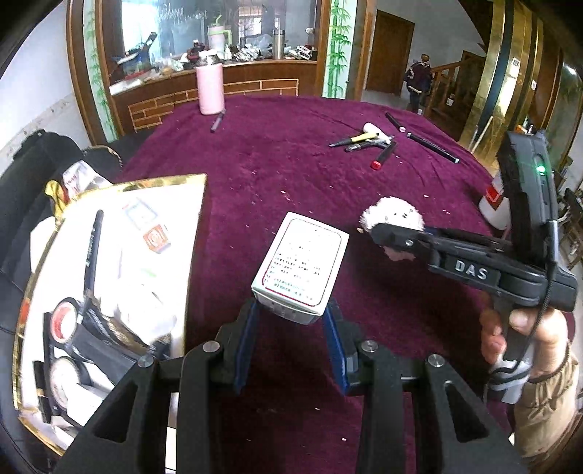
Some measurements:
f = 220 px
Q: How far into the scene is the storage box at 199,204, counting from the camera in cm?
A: About 20.9 centimetres.
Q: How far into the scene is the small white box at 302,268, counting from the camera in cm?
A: Around 10.3 centimetres.
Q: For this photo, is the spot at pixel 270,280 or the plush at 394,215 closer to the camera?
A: It looks like the spot at pixel 270,280 is nearer.
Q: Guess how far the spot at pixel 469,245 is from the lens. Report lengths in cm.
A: Roughly 10.2 centimetres.
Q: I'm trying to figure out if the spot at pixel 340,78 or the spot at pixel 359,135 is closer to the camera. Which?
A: The spot at pixel 359,135 is nearer.
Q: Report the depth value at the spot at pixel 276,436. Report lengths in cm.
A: 12.1 centimetres, roughly.
